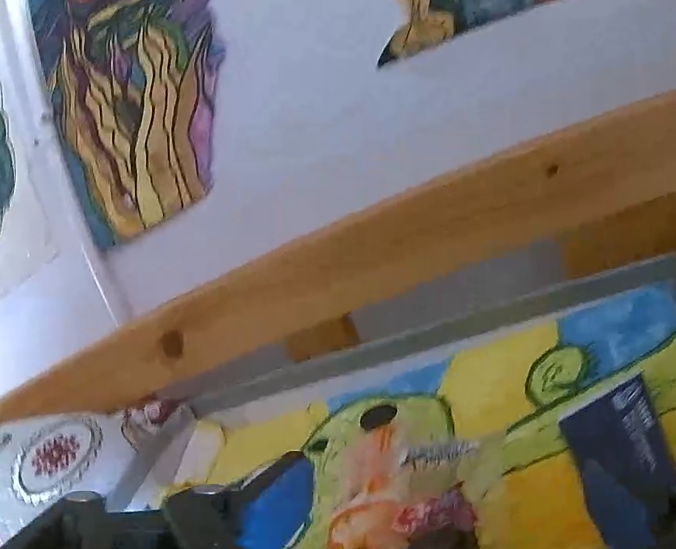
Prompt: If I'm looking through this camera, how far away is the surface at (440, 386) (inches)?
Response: That's 12.7 in.

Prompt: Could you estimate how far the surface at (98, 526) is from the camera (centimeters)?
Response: The surface at (98, 526) sits about 7.9 cm away.

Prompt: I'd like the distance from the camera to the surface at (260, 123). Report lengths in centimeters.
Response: It's about 43.2 cm away.

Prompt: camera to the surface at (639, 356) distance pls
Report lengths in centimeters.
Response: 25.7 cm, roughly.

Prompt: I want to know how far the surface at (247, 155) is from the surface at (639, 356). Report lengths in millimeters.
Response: 313 mm or so.

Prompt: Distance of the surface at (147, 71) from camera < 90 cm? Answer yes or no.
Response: yes

